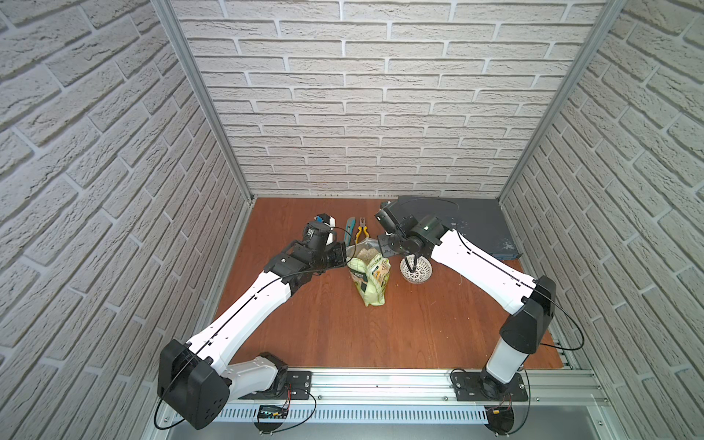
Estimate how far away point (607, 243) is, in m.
0.729
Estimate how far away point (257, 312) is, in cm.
47.3
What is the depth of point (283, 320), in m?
0.880
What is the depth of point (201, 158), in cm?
90.9
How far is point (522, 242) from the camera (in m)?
1.125
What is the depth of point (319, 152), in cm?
108.9
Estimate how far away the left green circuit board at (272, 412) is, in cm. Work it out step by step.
Real size ≈ 8.8 cm
Edges: (257, 412), (288, 412)
Size in pixels = 288 − 257 = 31 px
Focal length ≈ 270 px
Distance = focal length × real size / size in pixels = 270 × 8.8 / 31 = 76.6 cm
